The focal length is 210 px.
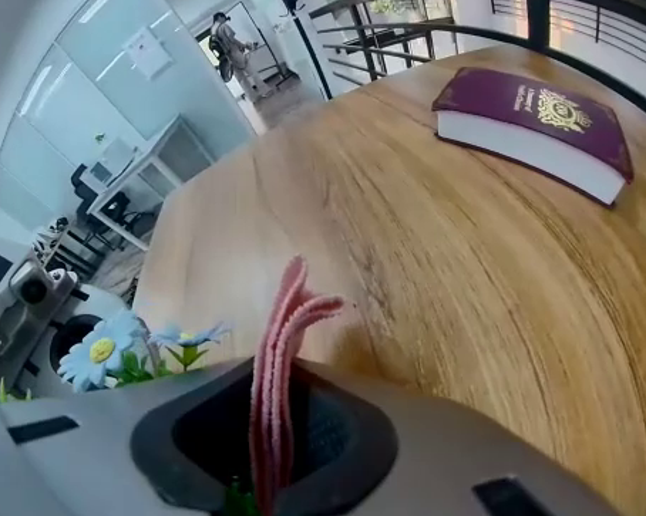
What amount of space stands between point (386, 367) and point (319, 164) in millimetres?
261

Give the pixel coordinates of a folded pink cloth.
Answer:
[279, 323]

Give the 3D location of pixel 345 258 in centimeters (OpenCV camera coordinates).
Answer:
(2.1, 0.0, 20.7)

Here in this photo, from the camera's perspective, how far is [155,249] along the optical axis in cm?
33.6

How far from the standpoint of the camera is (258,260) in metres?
0.24

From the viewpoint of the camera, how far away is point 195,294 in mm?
242

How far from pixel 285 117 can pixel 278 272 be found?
2.76m

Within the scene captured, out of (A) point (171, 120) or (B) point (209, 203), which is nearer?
(B) point (209, 203)

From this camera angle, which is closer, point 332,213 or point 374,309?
point 374,309

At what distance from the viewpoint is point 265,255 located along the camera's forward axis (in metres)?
0.24

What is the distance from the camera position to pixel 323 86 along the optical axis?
180.8 cm

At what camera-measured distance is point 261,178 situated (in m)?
0.33

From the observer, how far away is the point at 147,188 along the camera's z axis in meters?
2.08

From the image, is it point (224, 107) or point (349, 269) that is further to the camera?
point (224, 107)

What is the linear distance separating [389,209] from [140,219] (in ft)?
10.44

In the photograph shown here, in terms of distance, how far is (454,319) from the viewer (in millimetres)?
152

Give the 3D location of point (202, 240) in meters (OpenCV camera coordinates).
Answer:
(-0.181, -0.026, 0.293)

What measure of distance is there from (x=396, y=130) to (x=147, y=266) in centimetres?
47.5

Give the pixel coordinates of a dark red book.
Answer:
(535, 124)
